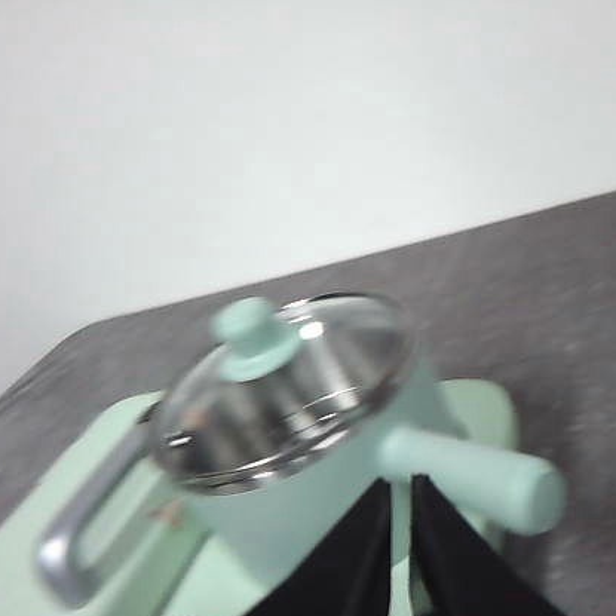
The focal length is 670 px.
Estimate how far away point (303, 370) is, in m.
0.354
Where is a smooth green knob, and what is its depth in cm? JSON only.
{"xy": [261, 342], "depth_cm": 33.5}
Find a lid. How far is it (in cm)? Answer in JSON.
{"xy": [291, 377], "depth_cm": 34.9}
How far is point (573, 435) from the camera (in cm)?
44.1
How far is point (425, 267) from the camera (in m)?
0.748
